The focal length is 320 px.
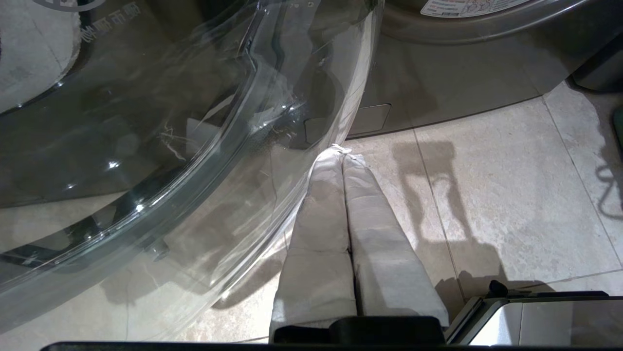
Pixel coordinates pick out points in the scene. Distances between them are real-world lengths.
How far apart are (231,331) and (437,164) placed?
580 millimetres

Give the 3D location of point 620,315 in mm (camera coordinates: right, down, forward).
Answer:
(401, 175, 405)

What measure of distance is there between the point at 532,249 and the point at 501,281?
102 mm

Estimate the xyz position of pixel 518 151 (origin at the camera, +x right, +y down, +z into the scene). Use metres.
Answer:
(0.495, -0.067, 0.745)

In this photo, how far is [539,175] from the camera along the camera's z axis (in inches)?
28.54

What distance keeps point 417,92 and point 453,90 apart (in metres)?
0.083

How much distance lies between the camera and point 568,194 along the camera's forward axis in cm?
70.9

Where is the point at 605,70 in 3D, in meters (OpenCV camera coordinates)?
(0.671, -0.245, 0.710)

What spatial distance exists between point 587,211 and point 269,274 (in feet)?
2.343

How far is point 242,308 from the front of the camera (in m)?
0.659

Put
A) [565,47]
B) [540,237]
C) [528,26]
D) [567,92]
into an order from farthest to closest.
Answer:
[567,92] > [540,237] > [565,47] > [528,26]

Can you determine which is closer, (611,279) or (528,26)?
(528,26)

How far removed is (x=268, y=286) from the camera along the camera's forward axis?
67.3 centimetres

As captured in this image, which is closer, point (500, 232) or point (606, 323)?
point (606, 323)

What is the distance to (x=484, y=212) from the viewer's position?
0.703 m

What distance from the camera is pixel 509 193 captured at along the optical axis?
0.714m

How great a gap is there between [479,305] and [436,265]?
0.223 m

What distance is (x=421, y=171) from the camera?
73.8 cm

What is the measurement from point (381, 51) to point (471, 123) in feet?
1.372

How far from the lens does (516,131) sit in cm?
76.1

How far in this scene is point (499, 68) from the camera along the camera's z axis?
0.591 m

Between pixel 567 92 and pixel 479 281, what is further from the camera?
pixel 567 92

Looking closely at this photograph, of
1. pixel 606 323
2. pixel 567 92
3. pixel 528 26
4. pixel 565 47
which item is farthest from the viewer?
pixel 567 92
